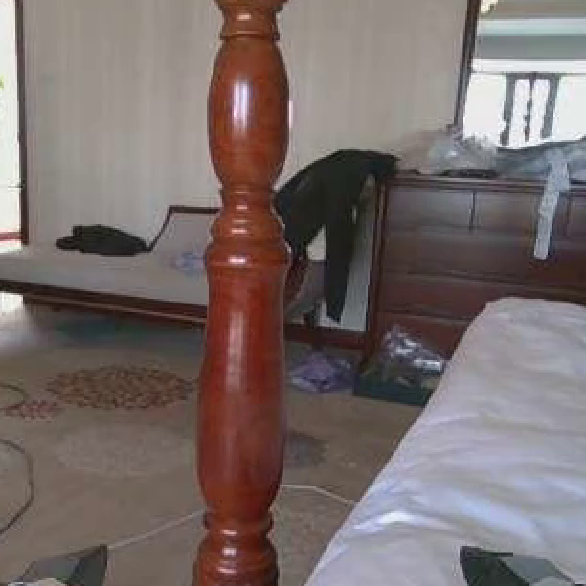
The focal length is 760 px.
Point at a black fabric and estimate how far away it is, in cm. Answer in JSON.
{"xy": [94, 238], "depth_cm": 400.2}
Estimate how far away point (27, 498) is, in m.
2.030
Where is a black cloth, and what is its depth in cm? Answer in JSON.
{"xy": [320, 196], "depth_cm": 292.7}
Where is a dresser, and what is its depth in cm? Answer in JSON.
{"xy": [456, 238], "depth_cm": 309.8}
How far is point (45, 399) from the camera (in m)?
2.809
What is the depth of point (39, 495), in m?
2.059
